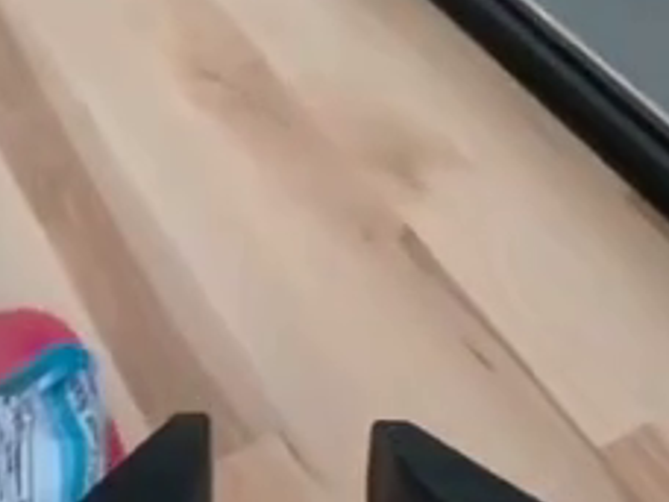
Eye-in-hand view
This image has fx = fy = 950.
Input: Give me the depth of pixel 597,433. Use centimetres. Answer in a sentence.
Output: The camera is 34.1 cm from pixel 597,433.
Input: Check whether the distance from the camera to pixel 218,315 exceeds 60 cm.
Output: no
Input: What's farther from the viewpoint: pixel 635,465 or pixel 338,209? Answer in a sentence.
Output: It would be pixel 338,209.
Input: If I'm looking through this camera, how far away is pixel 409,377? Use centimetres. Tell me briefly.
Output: Around 34.7 cm.
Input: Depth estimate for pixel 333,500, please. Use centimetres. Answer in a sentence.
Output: Pixel 333,500 sits about 31.2 cm away.
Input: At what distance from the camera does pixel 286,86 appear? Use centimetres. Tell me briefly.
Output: 44.0 cm from the camera.
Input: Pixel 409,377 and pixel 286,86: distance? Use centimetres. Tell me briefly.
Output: 15.9 cm
